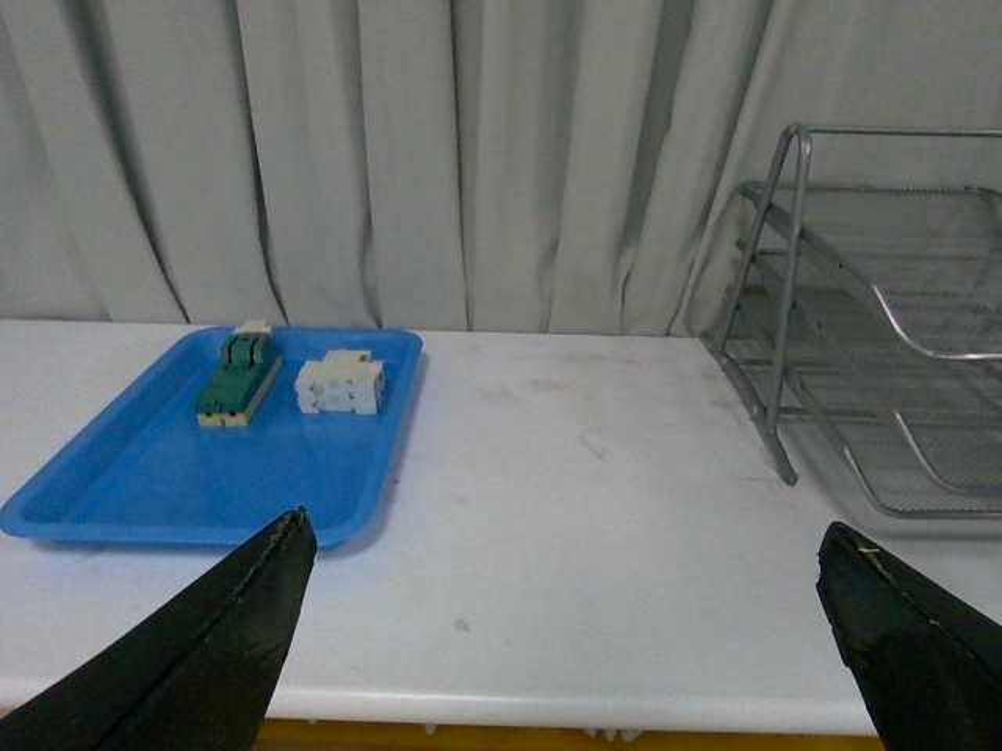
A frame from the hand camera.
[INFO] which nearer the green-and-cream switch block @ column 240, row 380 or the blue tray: the blue tray
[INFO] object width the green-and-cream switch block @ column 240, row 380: 5 cm
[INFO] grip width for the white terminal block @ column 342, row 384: 8 cm
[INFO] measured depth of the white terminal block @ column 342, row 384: 59 cm
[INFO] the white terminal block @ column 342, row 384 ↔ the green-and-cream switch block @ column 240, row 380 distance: 10 cm
